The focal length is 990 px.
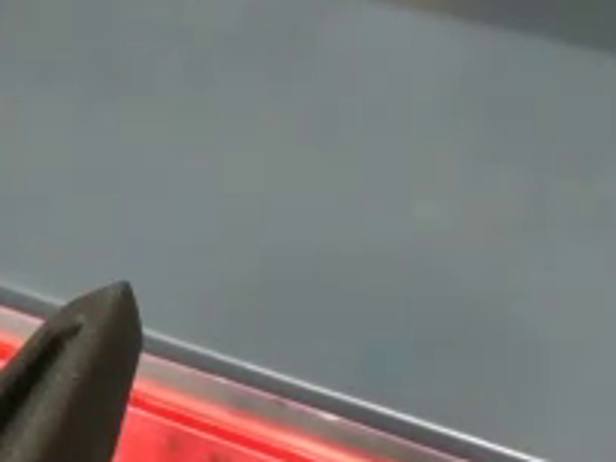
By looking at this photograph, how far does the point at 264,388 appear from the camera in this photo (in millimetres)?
193

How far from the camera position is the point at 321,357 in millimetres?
196

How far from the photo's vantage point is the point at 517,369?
0.623ft

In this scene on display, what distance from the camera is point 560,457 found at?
17.4 centimetres

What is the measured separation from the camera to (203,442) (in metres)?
0.19

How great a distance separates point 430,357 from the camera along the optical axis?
19.4cm

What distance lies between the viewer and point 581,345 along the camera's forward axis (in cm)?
19.3
